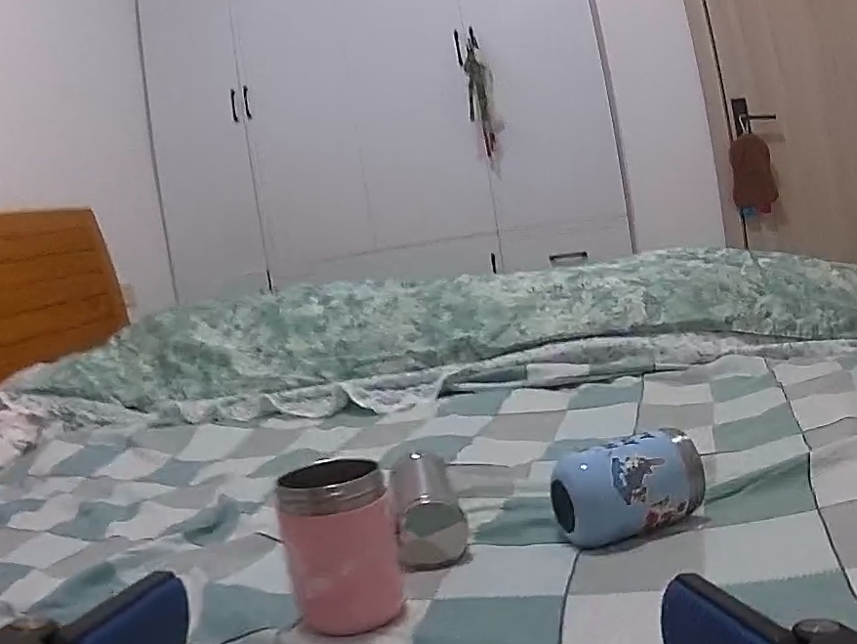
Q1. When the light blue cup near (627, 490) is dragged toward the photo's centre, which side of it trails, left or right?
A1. right

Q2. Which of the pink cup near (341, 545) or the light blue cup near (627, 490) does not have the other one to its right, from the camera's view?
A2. the light blue cup

